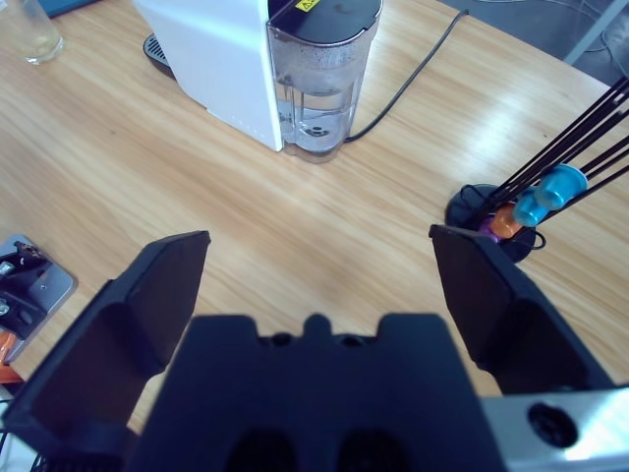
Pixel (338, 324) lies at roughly 13 inches from the camera.
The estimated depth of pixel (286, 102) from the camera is 12 inches.
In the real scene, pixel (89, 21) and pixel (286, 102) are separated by 17 inches, point to point.
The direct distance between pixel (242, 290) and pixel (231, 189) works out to 5 inches.
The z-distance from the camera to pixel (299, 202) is 15 inches.
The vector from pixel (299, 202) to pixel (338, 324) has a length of 6 inches.
